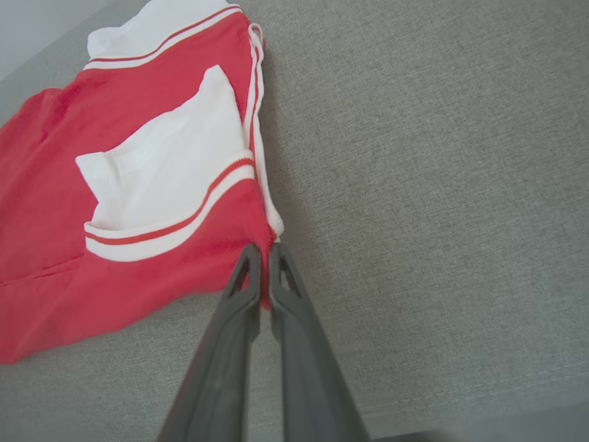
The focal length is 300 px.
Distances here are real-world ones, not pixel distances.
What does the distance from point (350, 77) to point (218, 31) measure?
10.4cm

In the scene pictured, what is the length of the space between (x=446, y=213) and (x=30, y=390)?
12.63 inches

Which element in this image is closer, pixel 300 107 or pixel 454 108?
pixel 454 108

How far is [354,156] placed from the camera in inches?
6.99

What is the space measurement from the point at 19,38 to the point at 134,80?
19.78 inches

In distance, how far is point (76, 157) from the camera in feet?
0.74

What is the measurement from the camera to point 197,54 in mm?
213

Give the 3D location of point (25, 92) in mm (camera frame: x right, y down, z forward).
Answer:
(-303, -146, 309)

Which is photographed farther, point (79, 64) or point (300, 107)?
point (79, 64)

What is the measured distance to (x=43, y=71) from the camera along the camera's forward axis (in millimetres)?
309

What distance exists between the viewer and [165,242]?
17.8 cm

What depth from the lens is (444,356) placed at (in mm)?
160

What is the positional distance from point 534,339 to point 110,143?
0.29 m

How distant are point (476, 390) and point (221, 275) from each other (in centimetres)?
14.6

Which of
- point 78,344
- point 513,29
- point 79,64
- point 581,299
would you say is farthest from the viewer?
point 79,64

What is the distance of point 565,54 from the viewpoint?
0.534 feet

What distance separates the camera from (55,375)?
0.21 m

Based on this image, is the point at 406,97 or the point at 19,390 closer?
the point at 406,97

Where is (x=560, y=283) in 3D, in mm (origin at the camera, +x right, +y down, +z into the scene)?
(128, 30, 148)

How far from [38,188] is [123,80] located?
113 millimetres

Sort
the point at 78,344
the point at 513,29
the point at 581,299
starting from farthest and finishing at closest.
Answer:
the point at 78,344
the point at 513,29
the point at 581,299

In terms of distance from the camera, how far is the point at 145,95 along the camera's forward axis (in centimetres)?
21.8

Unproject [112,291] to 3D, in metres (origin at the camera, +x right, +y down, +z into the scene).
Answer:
(-0.118, 0.046, 0.186)
